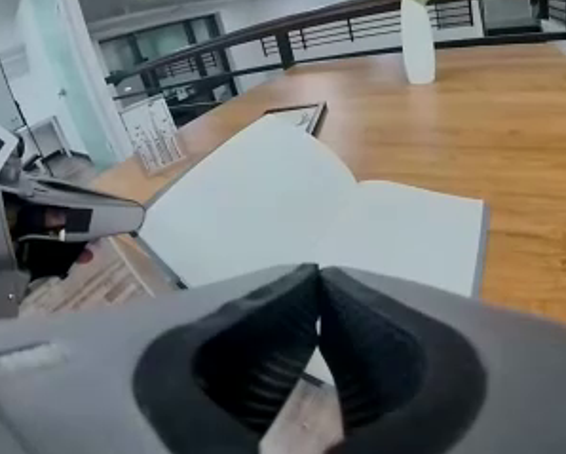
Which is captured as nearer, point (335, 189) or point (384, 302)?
point (384, 302)

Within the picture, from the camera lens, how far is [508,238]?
230 millimetres

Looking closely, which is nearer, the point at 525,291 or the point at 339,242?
the point at 525,291

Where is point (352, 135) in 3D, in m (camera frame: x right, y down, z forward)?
(0.119, -0.152, 0.467)

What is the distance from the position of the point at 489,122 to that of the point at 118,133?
3124 mm

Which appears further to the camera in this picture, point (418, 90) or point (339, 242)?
point (418, 90)

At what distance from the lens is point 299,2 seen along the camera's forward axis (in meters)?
5.044

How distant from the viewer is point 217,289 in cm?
9.6

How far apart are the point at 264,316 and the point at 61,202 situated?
7.38 inches

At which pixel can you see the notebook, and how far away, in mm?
(308,206), 308 mm

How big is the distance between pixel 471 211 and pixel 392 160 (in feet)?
0.484

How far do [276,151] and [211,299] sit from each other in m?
0.247

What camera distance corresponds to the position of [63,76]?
8.171ft

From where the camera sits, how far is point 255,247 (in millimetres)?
281

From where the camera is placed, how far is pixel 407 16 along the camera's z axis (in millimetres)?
476

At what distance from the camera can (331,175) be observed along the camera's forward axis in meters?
0.320

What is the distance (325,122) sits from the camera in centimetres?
54.1

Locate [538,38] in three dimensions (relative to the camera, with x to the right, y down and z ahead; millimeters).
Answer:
(929, -597, 645)
